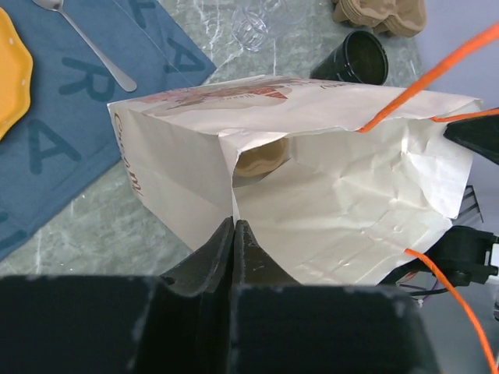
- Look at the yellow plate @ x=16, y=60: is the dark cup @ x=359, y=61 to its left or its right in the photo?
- Right
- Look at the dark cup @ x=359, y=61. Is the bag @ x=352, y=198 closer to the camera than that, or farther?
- Closer
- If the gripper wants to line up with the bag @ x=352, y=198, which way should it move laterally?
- Right
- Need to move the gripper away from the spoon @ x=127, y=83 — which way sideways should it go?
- Right
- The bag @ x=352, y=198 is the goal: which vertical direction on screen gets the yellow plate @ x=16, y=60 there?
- Down
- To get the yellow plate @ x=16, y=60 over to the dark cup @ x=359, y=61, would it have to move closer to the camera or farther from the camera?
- Farther
